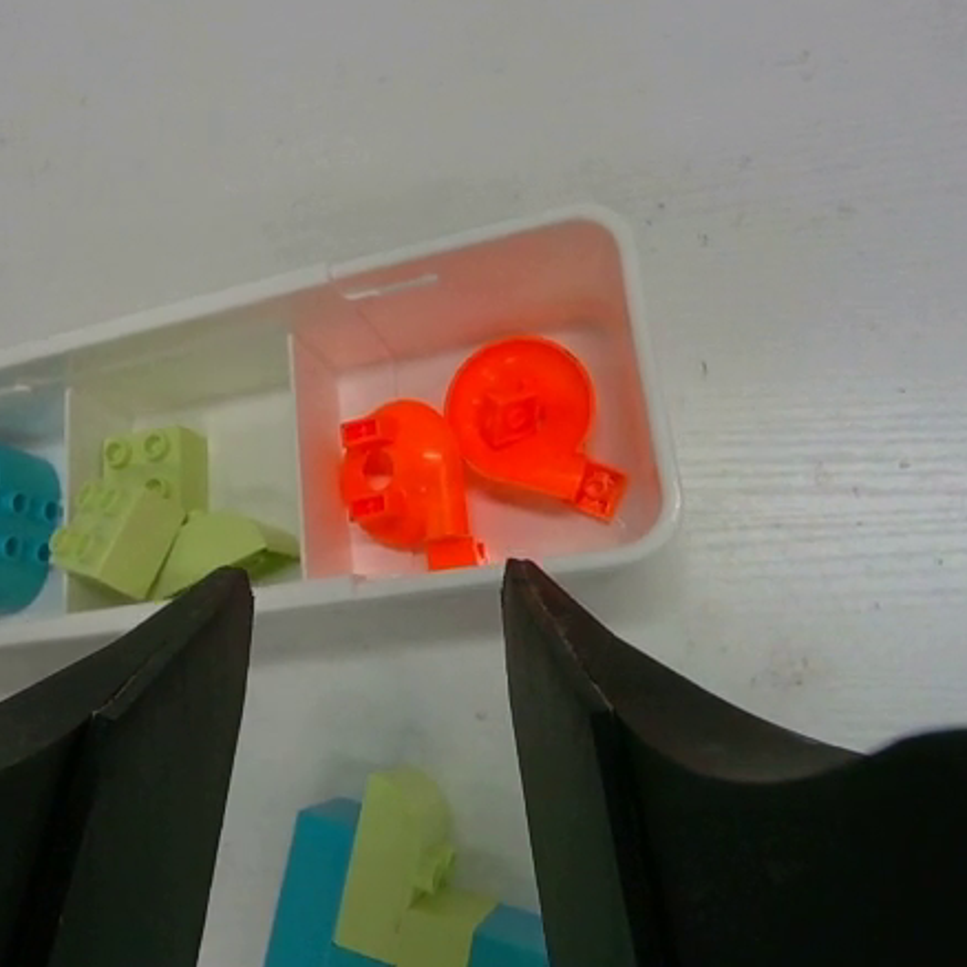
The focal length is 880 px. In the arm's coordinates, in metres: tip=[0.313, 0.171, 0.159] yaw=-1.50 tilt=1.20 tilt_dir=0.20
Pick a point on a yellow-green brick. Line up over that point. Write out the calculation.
Yellow-green brick: pixel (115, 542)
Going straight down, the gripper lands at: (537, 653)
Error right in the image ≈ -0.114 m
Error up in the image ≈ 0.033 m
Image right, in the arm's axes = (cos(yaw), sin(yaw)) = (cos(-1.50), sin(-1.50)) = (0.071, -0.997)
Image up, in the arm's axes = (-sin(yaw), cos(yaw)) = (0.997, 0.071)
Move = error right · image right + error up · image up = -0.114 · (0.071, -0.997) + 0.033 · (0.997, 0.071) = (0.025, 0.116) m
New position = tip + move = (0.313, 0.171) + (0.025, 0.116) = (0.338, 0.287) m
Length of the move = √(0.025² + 0.116²) = 0.119 m
Lined up to begin with (within 0.02 m)? 0.119 ≥ 0.02, so no
